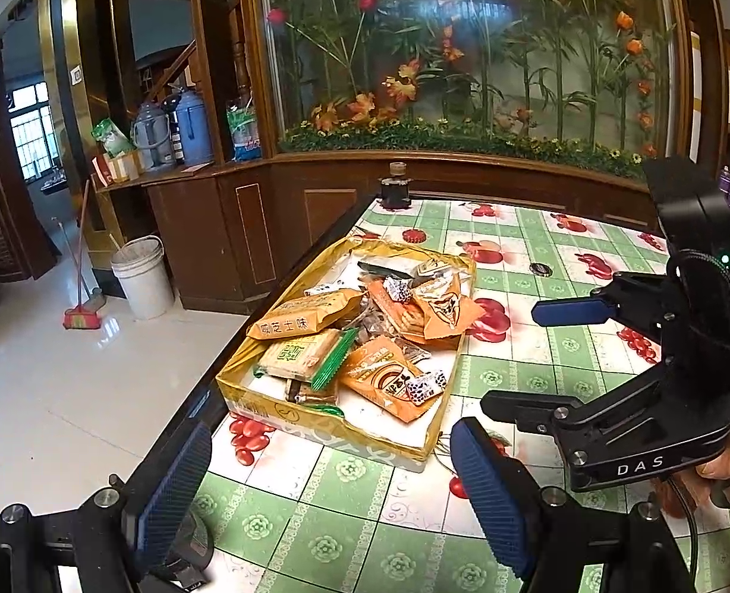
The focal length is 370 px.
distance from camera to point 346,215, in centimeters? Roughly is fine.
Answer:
71 centimeters.
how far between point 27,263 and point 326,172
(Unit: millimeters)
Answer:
3121 millimeters.
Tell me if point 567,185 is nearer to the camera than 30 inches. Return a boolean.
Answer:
False
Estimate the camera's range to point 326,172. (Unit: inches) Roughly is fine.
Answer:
57 inches.
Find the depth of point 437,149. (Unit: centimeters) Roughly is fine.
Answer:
135 centimeters.
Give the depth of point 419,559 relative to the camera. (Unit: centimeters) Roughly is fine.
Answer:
19 centimeters.
